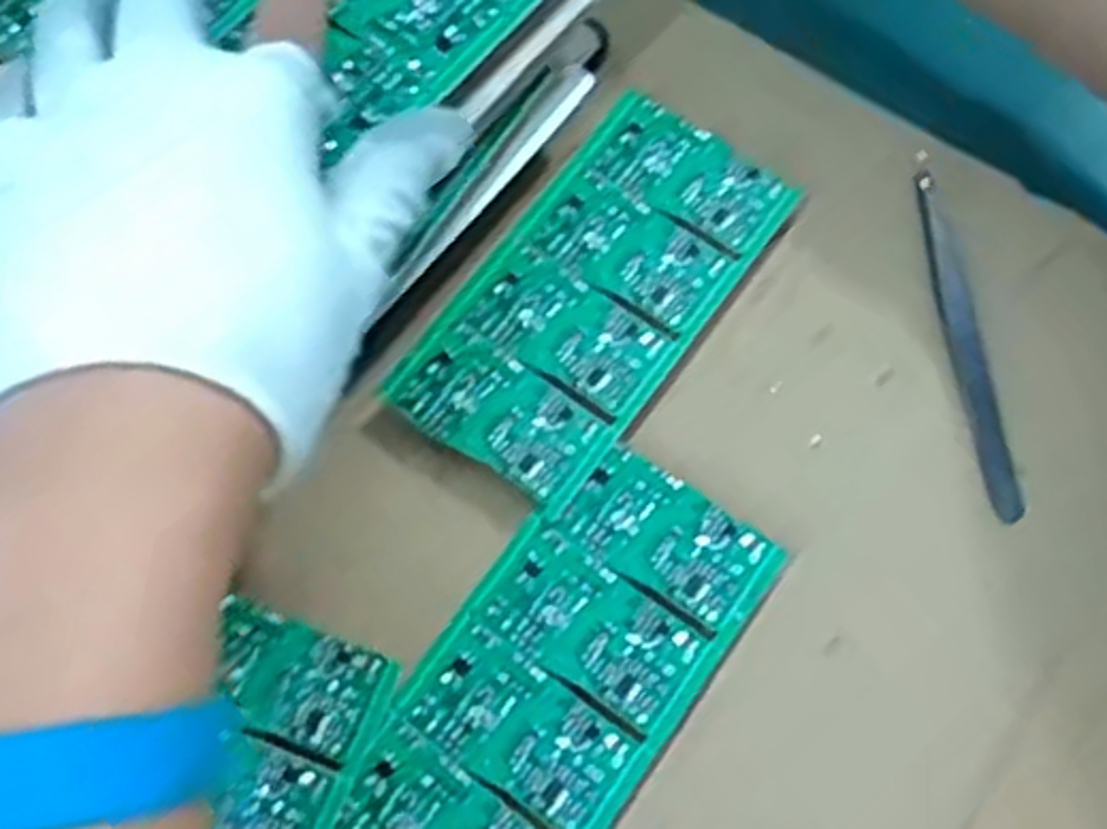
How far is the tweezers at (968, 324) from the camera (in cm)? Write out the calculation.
Opposite edges: (919, 167), (1010, 524)
Physical size across the view ≈ 11.9 cm
Size in the image = √((1010 − 919)² + (524 − 167)²) = 368 px
Focal length ≈ 1280 px
Depth = focal length × physical size ÷ size in the image = 1280 × 11.9 ÷ 368 = 41.4 cm
